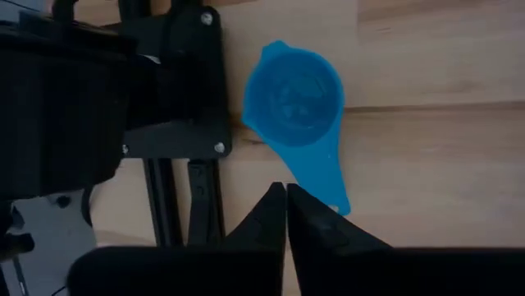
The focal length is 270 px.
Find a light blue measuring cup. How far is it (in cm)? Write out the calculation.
Location: (296, 90)
Endpoints: (255, 131), (339, 126)
Size in the image = √((339 − 255)² + (131 − 126)²) = 84 px
True size ≈ 6.3 cm
Depth = focal length × true size ÷ size in the image = 270 × 6.3 ÷ 84 = 20.2 cm
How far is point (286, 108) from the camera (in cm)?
20.7
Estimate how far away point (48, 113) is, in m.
0.105
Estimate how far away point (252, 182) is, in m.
0.266
